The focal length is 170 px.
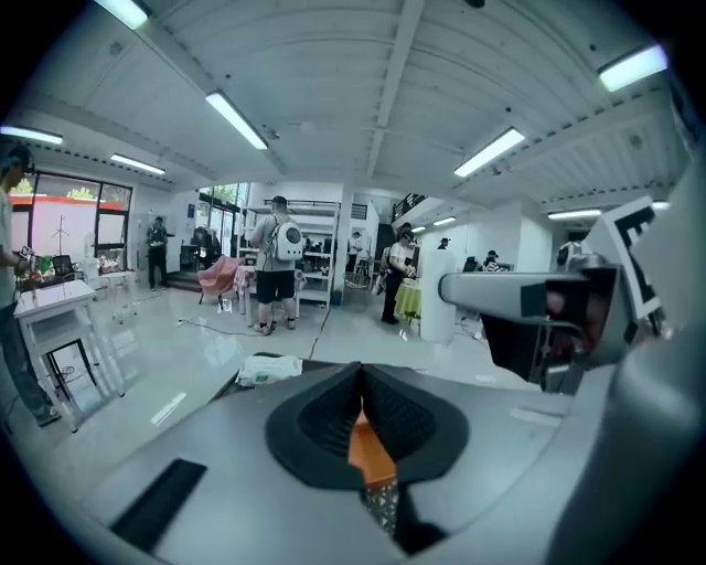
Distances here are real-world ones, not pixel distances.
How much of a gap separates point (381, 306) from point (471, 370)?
2.161 metres

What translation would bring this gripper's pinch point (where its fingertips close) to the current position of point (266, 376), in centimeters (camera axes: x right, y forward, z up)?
(-26.1, 30.2, -22.7)

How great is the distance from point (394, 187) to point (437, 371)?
11.133ft

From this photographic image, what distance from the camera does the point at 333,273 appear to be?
3.422 meters

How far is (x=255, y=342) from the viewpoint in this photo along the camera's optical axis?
1.695 metres

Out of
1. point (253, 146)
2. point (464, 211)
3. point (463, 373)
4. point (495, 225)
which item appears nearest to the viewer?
point (463, 373)

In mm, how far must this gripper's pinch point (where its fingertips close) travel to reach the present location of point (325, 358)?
1723

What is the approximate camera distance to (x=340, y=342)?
1956 mm

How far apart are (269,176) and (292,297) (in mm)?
2929

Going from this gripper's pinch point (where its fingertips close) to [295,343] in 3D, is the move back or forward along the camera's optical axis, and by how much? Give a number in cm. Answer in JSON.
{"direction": "forward", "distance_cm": 170.3}

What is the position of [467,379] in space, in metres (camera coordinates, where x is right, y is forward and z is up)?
(1.171, 1.373, -1.019)

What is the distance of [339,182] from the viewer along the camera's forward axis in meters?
3.221

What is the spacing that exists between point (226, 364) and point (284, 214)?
65.99 inches

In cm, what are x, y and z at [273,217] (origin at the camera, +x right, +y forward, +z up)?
(-87.7, 165.0, 68.4)

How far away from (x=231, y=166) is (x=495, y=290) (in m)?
4.555

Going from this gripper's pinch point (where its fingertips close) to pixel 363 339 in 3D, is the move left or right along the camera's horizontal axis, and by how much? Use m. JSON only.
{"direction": "right", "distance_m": 0.121}

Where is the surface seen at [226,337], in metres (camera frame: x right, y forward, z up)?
(-1.528, 1.667, -0.684)

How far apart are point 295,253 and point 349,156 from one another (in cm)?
222.1

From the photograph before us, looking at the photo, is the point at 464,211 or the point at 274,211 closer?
the point at 274,211

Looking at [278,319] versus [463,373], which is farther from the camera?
[278,319]

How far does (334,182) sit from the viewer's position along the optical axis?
323.7 cm

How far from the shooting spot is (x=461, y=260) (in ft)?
14.462

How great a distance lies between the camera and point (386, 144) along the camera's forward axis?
213.5 cm

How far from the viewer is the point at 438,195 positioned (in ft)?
10.649

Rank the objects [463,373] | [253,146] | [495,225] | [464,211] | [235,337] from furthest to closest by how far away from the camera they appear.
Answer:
[464,211] → [495,225] → [253,146] → [235,337] → [463,373]

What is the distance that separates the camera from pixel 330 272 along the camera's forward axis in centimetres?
300.1
